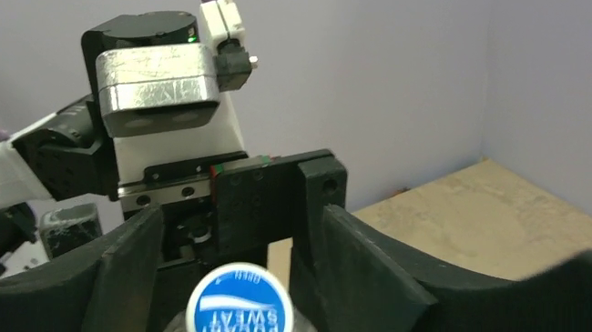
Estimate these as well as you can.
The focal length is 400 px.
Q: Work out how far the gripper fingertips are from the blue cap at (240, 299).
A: 37 millimeters
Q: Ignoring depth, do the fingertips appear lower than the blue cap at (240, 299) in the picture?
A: no
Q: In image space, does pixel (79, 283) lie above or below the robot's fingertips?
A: below
